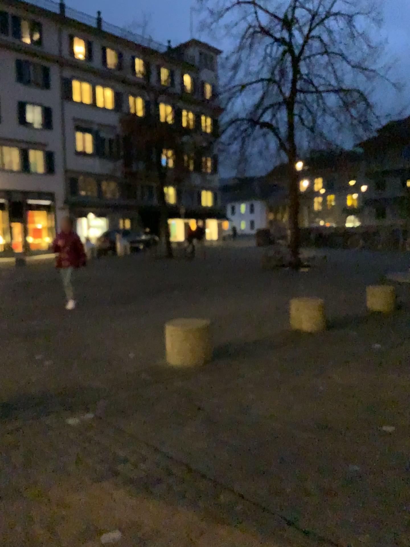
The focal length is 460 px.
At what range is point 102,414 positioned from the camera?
3.44 meters

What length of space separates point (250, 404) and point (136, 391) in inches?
39.3

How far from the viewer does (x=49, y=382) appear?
4.16 metres

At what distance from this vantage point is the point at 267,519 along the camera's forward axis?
2.19 metres

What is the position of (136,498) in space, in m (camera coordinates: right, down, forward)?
(-0.35, 1.18, 2.35)

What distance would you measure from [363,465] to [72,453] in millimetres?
1755

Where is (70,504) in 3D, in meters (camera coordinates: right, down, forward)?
(-0.67, 1.18, 2.29)

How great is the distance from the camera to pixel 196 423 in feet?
10.8

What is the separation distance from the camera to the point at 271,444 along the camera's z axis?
9.75ft

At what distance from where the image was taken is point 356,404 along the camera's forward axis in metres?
3.67

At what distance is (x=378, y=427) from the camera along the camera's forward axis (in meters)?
3.23

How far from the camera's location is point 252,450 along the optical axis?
2881mm

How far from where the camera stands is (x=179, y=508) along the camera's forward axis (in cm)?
225

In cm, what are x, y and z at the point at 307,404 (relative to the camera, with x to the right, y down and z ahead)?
(83, 110, 368)

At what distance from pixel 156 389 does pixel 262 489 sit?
1758 mm
